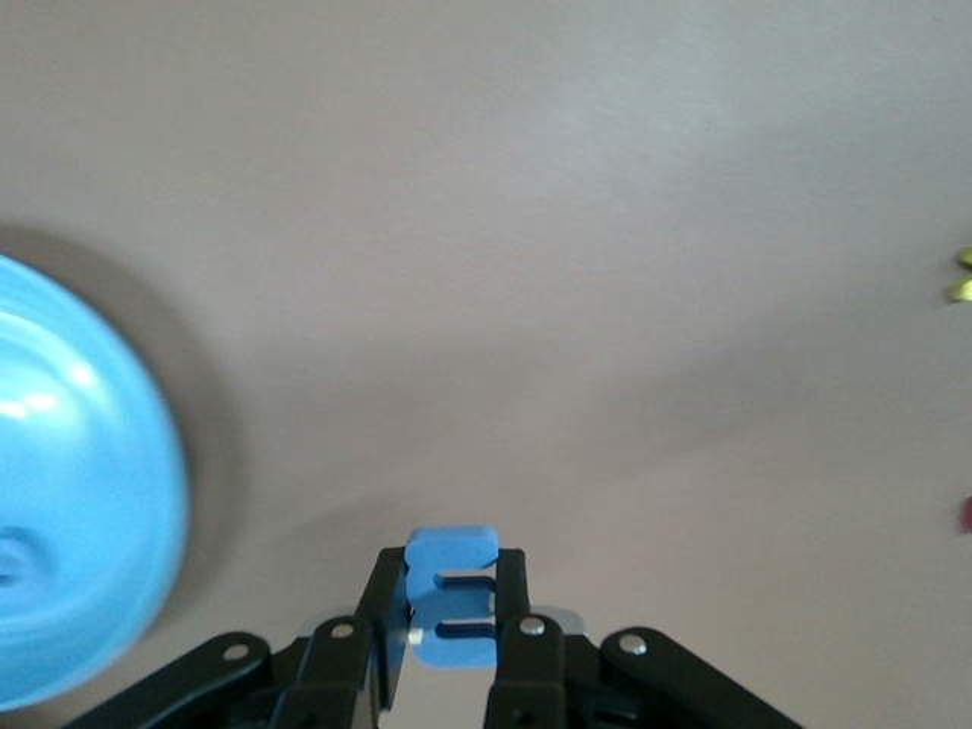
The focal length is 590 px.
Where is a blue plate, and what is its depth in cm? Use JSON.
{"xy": [93, 470], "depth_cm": 24.9}
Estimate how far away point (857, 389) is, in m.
0.259
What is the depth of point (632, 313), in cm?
25.1
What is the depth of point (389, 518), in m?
0.262
